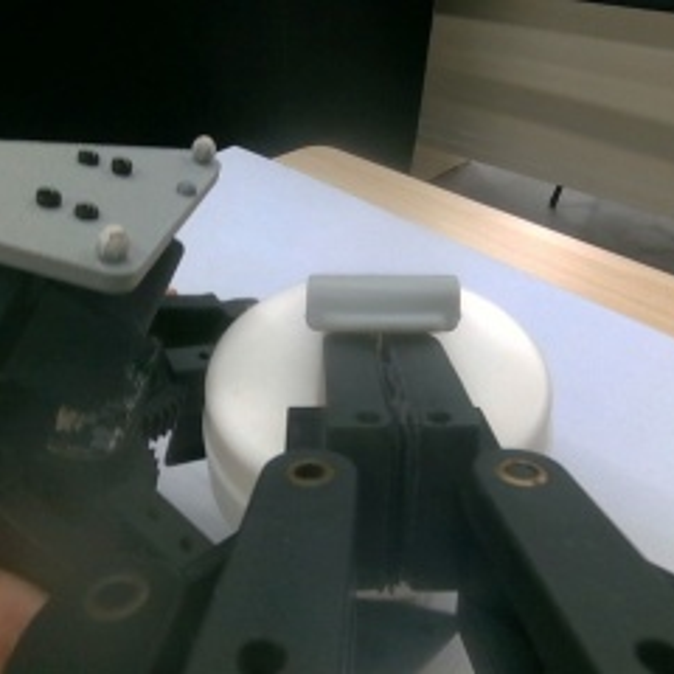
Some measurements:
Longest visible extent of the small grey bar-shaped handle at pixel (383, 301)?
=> 2.7 cm
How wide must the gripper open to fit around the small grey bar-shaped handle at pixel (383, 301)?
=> 1.0 cm
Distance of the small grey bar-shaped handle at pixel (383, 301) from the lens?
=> 11.0 cm
